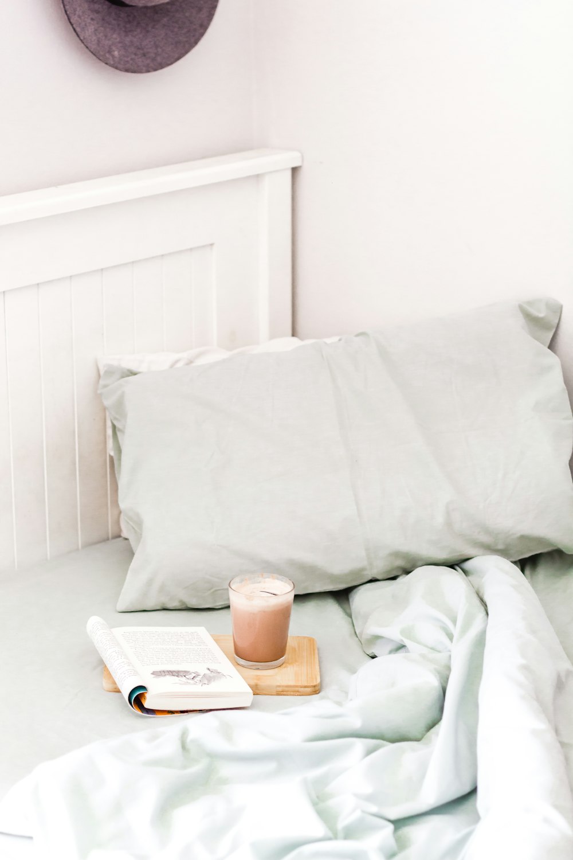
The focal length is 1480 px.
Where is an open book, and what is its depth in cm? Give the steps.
Location: (169, 668)
Endpoints: (89, 634), (252, 696)
Span in pixels = √((252 − 89)² + (696 − 634)²) = 174 px
Actual span ≈ 21.9 cm
Distance = focal length × actual span ÷ span in pixels = 1480 × 21.9 ÷ 174 = 186.3 cm
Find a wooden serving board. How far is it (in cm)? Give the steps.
Location: (268, 679)
Endpoints: (103, 675), (318, 668)
Span in pixels = √((318 − 103)² + (675 − 668)²) = 215 px
Actual span ≈ 27.7 cm
Distance = focal length × actual span ÷ span in pixels = 1480 × 27.7 ÷ 215 = 190.7 cm
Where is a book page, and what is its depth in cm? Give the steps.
Location: (178, 660)
Endpoints: (113, 630), (243, 682)
Span in pixels = √((243 − 113)² + (682 − 630)²) = 140 px
Actual span ≈ 17.9 cm
Distance = focal length × actual span ÷ span in pixels = 1480 × 17.9 ÷ 140 = 189.2 cm
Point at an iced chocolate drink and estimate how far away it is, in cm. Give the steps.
Location: (261, 618)
Endpoints: (259, 668), (261, 574)
Span in pixels = √((261 − 259)² + (668 − 574)²) = 94 px
Actual span ≈ 12.2 cm
Distance = focal length × actual span ÷ span in pixels = 1480 × 12.2 ÷ 94 = 192.1 cm
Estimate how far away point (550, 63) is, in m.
2.212
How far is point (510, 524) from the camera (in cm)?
211.0
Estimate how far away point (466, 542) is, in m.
2.107
